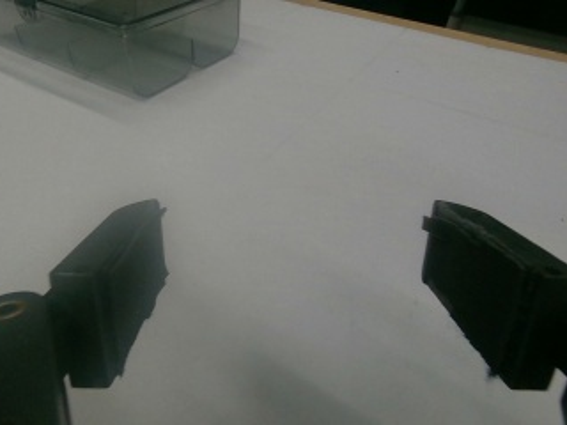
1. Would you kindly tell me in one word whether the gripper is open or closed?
Open
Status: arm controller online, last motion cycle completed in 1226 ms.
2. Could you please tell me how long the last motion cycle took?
The last motion cycle took 1226 ms.
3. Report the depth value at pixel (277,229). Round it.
Around 0.18 meters.
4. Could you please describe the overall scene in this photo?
The photo looks across a mostly bare white surface, with two dark gripper fingers coming in from the left and right. A clear plastic container sits near the top left, and a light brown edge runs along the top right with a dark area beyond it.
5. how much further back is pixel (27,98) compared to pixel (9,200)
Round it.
Around 0.07 meters.
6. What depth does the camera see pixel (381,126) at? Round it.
Around 0.26 meters.
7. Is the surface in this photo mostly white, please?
Yes, the surface is mostly white.
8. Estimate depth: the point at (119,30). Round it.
Around 0.22 meters.
